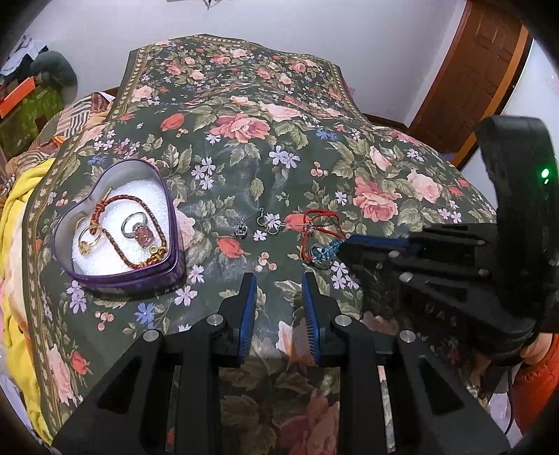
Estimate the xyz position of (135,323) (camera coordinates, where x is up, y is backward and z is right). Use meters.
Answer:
(-0.061, -0.101, -0.090)

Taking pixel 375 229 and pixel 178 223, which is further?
pixel 375 229

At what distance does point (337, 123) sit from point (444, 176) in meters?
0.16

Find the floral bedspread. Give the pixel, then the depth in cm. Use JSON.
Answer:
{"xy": [245, 123], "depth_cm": 20.4}

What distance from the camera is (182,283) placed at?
0.422 feet

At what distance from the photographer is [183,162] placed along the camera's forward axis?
0.562 feet

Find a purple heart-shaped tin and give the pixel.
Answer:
(87, 224)

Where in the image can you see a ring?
(272,230)

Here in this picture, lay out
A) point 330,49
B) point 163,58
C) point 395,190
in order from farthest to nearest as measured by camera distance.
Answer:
point 330,49, point 163,58, point 395,190

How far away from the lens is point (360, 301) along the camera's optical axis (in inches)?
5.75

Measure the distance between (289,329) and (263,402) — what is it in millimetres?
51

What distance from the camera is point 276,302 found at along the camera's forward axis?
135mm

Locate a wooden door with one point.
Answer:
(465,81)

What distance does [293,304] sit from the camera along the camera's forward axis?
0.14m

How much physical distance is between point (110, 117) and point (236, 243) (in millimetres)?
429

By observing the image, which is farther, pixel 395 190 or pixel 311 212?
pixel 395 190

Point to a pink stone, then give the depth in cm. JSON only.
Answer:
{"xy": [140, 231], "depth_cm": 11.5}

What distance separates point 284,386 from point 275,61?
2.487 feet

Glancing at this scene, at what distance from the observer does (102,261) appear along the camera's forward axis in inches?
3.84

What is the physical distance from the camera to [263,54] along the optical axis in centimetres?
53.1

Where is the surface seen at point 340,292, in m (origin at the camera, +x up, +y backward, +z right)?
(-0.049, -0.148, 0.044)

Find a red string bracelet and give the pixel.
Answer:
(314, 224)

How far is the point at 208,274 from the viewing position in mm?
136
